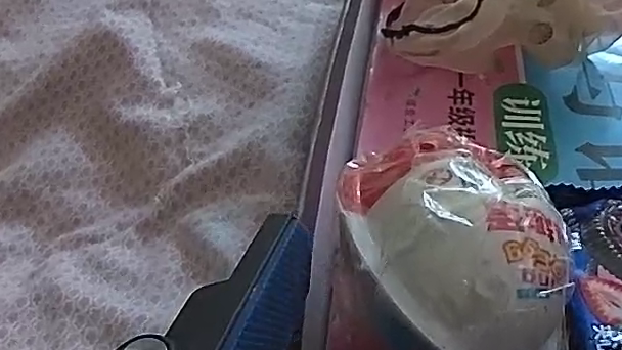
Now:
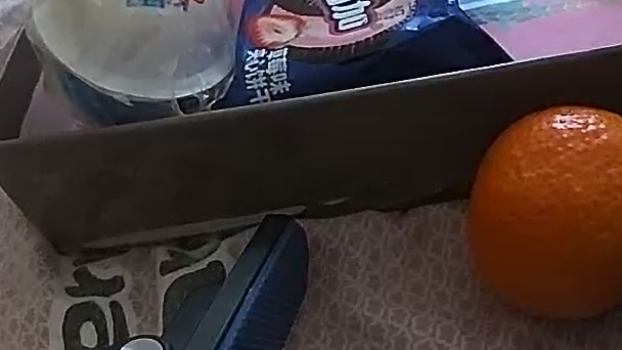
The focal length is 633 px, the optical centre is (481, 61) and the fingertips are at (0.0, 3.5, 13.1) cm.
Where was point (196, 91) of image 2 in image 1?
out of view
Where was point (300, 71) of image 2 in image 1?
out of view
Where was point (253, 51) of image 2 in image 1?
[599, 327]
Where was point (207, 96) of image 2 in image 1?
out of view
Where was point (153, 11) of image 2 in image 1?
[539, 304]
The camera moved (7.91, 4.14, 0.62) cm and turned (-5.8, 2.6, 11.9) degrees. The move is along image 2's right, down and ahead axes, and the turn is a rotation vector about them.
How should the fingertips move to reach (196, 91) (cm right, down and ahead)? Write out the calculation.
Match in image 1: out of view, so can't triangulate
Estimated depth: about 11.9 cm
Right of the camera: about -5.8 cm
Down from the camera: about 0.6 cm
From the fingertips = (right, down, depth) - fingertips = (-5.8, 0.6, 11.9) - (0.0, 3.5, 13.1) = (-5.8, -2.9, -1.2) cm
Between the fingers? no
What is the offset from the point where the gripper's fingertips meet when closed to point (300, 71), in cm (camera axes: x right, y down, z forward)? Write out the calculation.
Match in image 1: out of view, so can't triangulate
Estimated depth: about 12.3 cm
Right of the camera = (x - centre x) * depth / focal length = (300 - 481) * 12.3 / 633 = -3.5 cm
Down from the camera = (y - centre y) * depth / focal length = (71 - 61) * 12.3 / 633 = 0.2 cm
From the fingertips = (right, down, depth) - fingertips = (-3.5, 0.2, 12.3) - (0.0, 3.5, 13.1) = (-3.5, -3.3, -0.8) cm
Between the fingers? no
